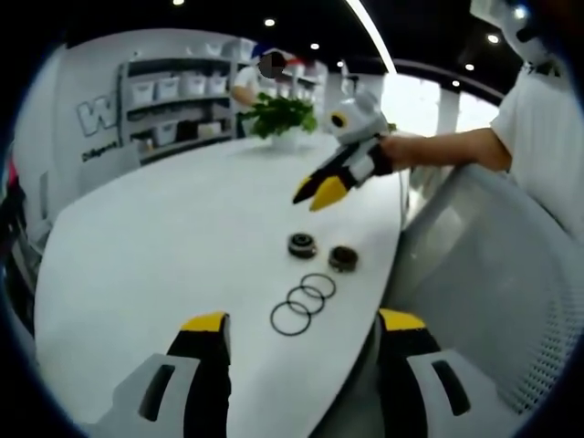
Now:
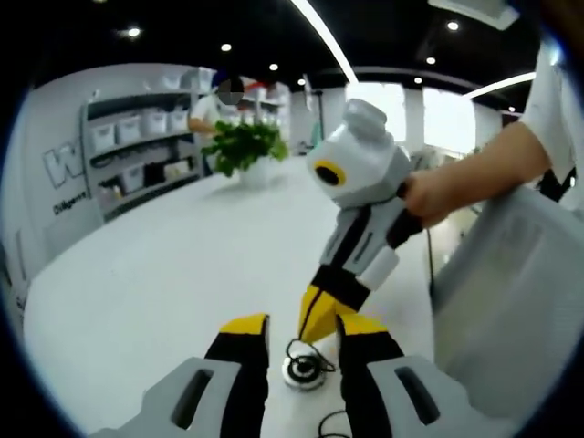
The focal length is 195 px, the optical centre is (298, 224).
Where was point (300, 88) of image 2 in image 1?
[338, 70]
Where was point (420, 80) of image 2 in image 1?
[458, 84]
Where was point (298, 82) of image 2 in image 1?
[337, 64]
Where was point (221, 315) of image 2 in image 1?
[251, 218]
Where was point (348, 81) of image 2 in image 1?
[387, 71]
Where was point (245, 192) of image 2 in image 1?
[275, 155]
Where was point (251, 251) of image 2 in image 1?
[277, 189]
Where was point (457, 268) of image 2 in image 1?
[422, 219]
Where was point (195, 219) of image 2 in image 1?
[232, 167]
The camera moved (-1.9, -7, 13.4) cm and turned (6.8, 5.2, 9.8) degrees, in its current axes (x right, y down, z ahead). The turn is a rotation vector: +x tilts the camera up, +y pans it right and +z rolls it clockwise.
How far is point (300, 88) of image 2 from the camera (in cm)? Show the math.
Match in image 1: (338, 70)
Lens distortion: too large to triangulate
Depth by eye ≈ 412.4 cm
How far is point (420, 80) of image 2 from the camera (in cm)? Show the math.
Match in image 1: (458, 84)
Lens distortion: too large to triangulate
Depth by eye ≈ 307.6 cm
